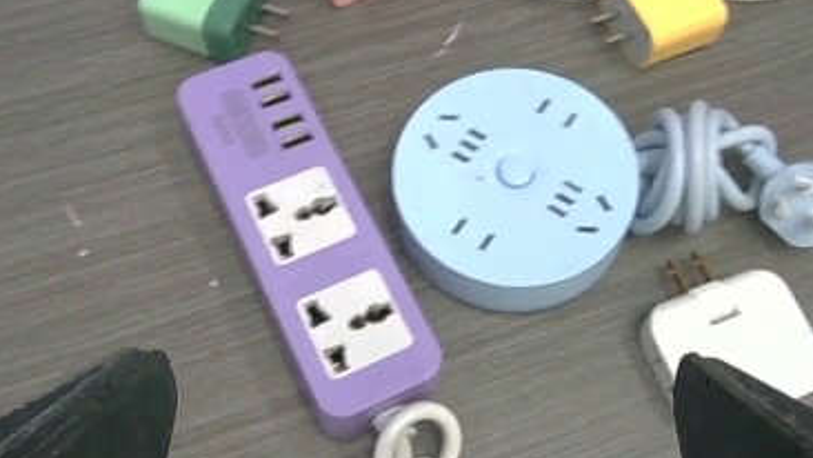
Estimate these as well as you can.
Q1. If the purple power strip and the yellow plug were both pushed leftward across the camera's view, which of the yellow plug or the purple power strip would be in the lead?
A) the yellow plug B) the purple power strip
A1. B

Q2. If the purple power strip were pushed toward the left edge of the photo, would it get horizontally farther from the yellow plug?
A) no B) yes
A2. B

